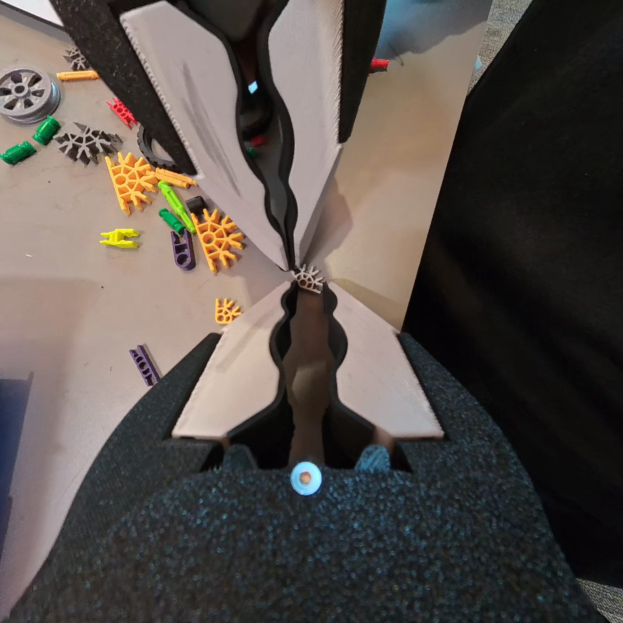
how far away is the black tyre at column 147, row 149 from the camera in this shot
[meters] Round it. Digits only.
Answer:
0.16
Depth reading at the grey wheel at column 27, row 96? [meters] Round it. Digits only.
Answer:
0.17
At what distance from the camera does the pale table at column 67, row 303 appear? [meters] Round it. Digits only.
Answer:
0.15
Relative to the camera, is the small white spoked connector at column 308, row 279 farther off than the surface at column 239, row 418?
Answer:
yes
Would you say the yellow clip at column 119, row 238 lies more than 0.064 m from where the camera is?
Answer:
yes
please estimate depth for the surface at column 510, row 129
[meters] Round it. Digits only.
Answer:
0.14
